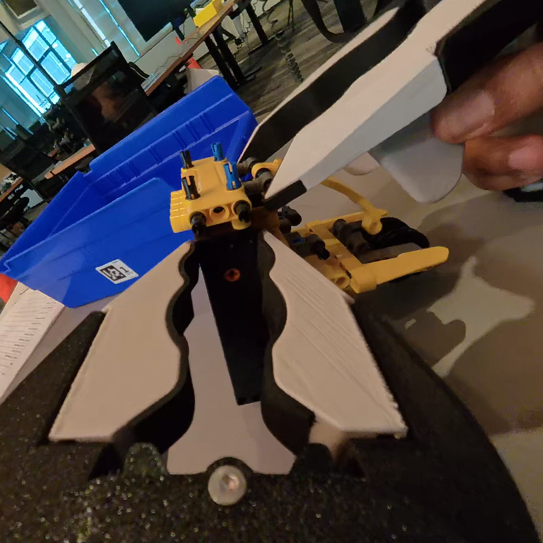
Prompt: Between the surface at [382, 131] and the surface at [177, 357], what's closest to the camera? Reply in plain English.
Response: Of the surface at [382, 131] and the surface at [177, 357], the lower depth value goes to the surface at [177, 357].

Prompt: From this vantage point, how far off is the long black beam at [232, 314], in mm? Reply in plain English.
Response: The photo places the long black beam at [232, 314] at a depth of 146 millimetres.

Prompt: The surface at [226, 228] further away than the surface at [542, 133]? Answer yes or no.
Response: no

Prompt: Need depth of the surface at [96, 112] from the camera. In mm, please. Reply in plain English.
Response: Relative to the camera, the surface at [96, 112] sits at a depth of 1673 millimetres.

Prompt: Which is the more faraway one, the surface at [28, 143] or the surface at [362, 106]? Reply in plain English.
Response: Of the surface at [28, 143] and the surface at [362, 106], the camera is farther from the surface at [28, 143].

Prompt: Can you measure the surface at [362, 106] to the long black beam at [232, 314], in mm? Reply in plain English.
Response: The direct distance between the surface at [362, 106] and the long black beam at [232, 314] works out to 93 millimetres.

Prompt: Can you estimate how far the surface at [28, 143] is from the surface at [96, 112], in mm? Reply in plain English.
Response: The actual distance between the surface at [96, 112] and the surface at [28, 143] is close to 2076 millimetres.

